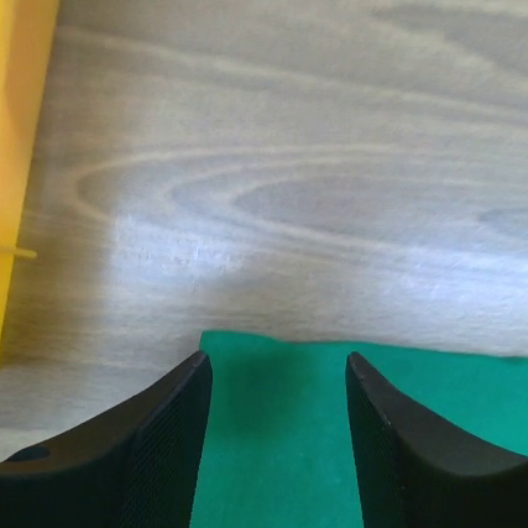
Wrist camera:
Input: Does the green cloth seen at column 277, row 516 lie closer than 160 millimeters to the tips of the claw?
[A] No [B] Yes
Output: B
